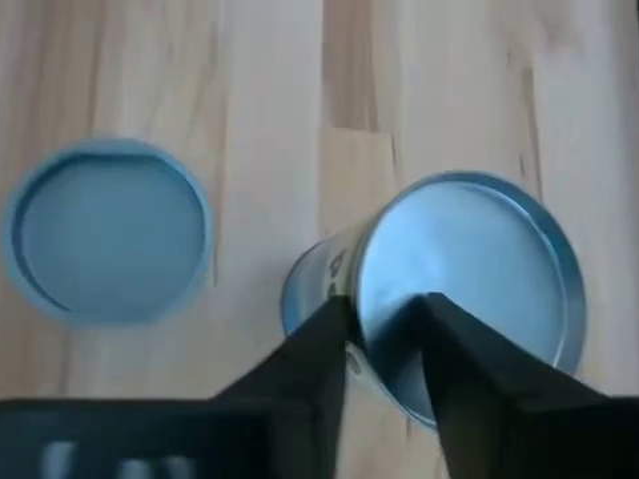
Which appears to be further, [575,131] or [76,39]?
[575,131]

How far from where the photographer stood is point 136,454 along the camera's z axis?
3.7 centimetres

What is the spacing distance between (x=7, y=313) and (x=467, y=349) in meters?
0.16

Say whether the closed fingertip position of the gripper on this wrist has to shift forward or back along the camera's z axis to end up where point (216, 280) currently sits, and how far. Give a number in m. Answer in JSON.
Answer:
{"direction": "forward", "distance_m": 0.072}

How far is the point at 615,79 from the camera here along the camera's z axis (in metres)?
0.25

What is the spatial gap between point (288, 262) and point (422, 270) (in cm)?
9.6

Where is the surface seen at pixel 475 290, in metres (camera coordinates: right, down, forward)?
(0.038, 0.013, 0.103)

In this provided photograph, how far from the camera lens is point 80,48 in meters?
0.18

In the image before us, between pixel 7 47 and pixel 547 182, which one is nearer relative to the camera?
pixel 7 47

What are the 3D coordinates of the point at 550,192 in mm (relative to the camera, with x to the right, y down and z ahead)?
(126, -26, 228)

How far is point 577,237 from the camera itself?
229 mm

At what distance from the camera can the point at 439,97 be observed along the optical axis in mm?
216

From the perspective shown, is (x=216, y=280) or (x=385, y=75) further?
(x=385, y=75)

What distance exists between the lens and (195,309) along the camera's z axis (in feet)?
0.58

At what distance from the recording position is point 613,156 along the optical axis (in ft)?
0.79

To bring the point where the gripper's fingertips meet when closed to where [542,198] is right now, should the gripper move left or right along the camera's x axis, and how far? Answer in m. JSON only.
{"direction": "right", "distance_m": 0.104}

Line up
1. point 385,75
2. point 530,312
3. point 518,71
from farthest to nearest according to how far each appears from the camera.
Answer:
point 518,71
point 385,75
point 530,312

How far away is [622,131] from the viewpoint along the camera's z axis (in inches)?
9.68

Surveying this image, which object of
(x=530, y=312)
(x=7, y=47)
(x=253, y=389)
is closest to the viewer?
(x=253, y=389)

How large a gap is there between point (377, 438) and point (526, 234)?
4.88 inches

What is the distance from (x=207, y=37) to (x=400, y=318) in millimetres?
156

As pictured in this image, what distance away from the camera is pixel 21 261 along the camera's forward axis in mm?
139

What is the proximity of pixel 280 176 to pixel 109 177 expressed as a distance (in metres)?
0.07

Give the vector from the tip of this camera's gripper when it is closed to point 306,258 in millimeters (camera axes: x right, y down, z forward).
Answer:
(-22, -12, 67)

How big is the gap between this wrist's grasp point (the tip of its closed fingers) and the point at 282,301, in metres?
0.08

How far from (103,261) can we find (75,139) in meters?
0.06

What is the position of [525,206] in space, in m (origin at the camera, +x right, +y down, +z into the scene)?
(0.054, -0.009, 0.110)
